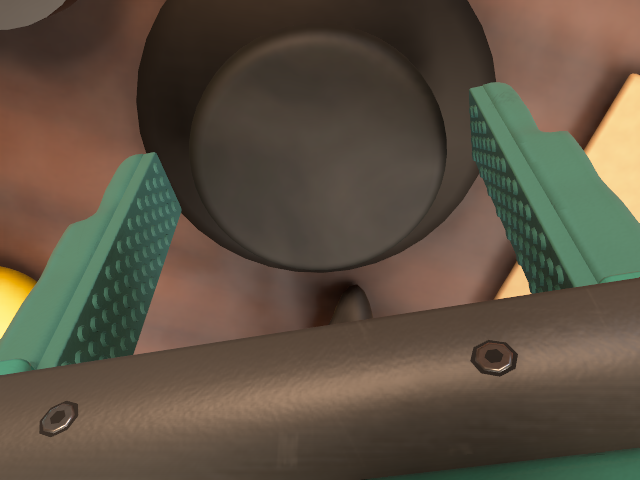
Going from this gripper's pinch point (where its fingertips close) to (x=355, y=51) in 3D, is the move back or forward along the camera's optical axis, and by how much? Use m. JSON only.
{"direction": "back", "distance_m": 0.021}

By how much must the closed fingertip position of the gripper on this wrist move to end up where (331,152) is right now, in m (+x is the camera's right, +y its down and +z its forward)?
(0.004, 0.001, -0.008)

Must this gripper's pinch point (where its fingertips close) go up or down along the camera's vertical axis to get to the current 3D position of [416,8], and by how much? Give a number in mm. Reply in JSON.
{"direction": "up", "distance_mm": 39}

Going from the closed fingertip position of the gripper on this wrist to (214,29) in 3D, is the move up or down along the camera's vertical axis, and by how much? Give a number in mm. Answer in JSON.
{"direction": "up", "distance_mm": 34}

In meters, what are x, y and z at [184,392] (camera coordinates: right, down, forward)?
(-0.016, 0.018, 0.065)

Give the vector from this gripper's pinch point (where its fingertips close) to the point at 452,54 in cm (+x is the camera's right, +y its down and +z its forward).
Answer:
(3.9, -2.9, 0.7)

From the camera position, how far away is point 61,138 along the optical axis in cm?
18.2

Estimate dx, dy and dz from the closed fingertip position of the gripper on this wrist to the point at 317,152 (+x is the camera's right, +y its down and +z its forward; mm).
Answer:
(1, 1, -8)

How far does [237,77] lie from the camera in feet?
0.435

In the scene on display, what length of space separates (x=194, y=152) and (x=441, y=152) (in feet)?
0.208

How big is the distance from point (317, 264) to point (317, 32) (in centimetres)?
6.3

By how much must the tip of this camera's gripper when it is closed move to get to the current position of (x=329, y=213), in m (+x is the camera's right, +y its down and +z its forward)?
(0.004, 0.016, 0.001)

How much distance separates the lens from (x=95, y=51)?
168 millimetres

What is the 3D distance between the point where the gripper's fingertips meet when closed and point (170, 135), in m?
0.048

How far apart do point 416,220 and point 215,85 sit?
6.4 cm

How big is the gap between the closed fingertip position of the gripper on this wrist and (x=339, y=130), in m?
0.014

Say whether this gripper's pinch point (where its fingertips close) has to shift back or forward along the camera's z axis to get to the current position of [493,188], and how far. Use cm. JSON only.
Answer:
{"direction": "back", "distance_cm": 2.3}

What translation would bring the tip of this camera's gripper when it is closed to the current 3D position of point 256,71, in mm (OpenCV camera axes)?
(-14, -16, -19)

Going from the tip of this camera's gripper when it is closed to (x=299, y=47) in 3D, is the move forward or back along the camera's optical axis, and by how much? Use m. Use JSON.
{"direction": "back", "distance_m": 0.022}

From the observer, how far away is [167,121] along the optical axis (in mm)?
167
